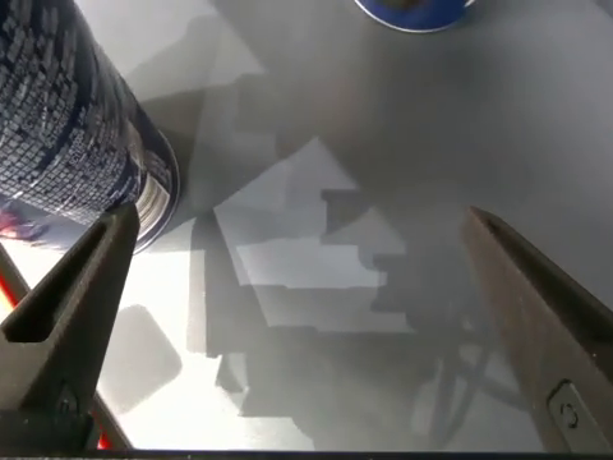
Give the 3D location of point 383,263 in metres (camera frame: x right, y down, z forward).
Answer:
(0.034, 0.015, 0.188)

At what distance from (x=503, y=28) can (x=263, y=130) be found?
131mm

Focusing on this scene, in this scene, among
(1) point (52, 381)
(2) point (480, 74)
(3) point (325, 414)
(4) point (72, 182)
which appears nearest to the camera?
(1) point (52, 381)

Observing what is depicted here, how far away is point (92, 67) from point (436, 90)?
160mm

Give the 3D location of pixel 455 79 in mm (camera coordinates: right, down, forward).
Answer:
(71, -72, 207)

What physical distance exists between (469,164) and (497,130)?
22mm

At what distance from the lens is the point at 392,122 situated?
0.656 ft

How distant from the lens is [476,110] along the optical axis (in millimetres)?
205

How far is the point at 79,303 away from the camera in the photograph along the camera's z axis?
8.0 centimetres

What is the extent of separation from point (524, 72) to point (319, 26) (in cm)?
10.2

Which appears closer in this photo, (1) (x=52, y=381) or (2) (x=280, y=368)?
(1) (x=52, y=381)

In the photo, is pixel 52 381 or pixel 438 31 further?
pixel 438 31

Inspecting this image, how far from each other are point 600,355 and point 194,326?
0.466 feet

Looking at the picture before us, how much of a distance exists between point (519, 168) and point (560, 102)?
0.040 metres

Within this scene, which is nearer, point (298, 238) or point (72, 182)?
point (72, 182)

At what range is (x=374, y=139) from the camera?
198mm

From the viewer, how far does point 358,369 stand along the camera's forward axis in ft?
0.587

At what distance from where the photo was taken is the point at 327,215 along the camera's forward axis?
19.0 cm

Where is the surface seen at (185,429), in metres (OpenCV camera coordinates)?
(-0.050, 0.083, 0.169)

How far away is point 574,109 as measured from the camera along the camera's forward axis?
0.209 meters

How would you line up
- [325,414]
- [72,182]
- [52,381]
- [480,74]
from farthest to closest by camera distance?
[480,74] → [325,414] → [72,182] → [52,381]

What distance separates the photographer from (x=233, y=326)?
0.178m

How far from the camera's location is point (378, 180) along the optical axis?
0.638ft
